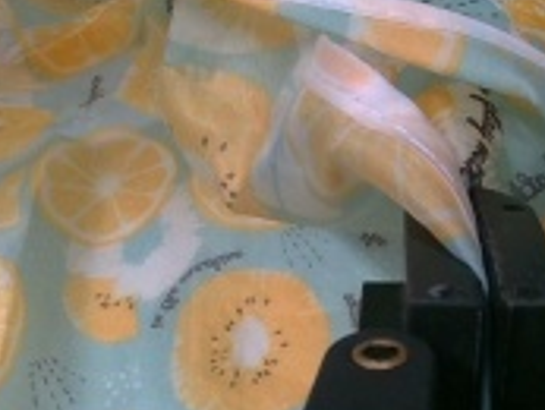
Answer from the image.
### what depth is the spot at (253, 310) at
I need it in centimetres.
About 17.9 cm

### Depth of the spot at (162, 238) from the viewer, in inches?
About 8.0 in

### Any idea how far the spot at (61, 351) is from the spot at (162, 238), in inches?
About 1.5 in

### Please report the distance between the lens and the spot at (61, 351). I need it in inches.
About 7.5 in

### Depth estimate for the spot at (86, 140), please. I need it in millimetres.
About 225 mm

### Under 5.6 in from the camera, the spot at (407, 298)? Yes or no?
Yes

